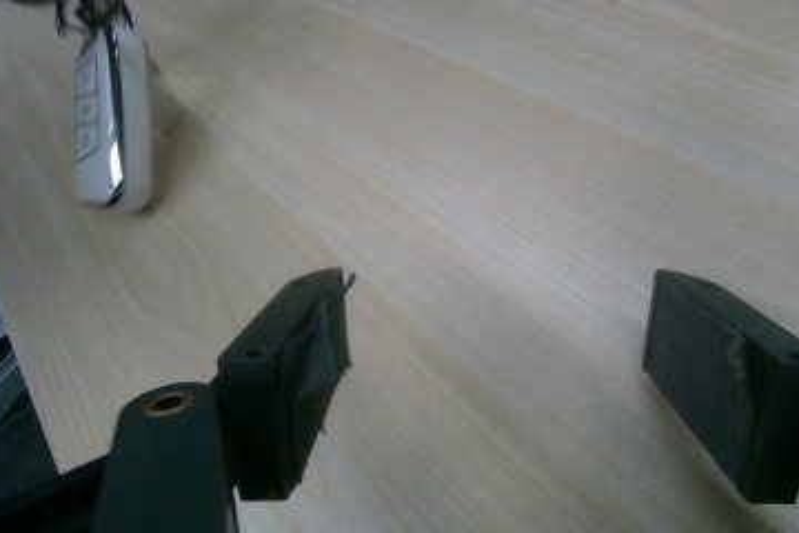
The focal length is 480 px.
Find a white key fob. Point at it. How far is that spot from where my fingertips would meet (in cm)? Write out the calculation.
Where the fingertips would meet: at (490, 294), depth ≈ 11.2 cm
White key fob: at (114, 105), depth ≈ 18.3 cm
Forward = object depth - fingertip depth = 18.3 - 11.2 = 7.1 cm
Right of the fingertips ≈ -13.8 cm
Down from the fingertips ≈ -6.8 cm
Straight-line distance = √(forward² + right² + down²) = √(7.1² + (-13.8)² + (-6.8)²) = 16.9 cm
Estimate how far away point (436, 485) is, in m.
0.119
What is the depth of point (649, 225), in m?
0.130
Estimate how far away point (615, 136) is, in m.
0.144
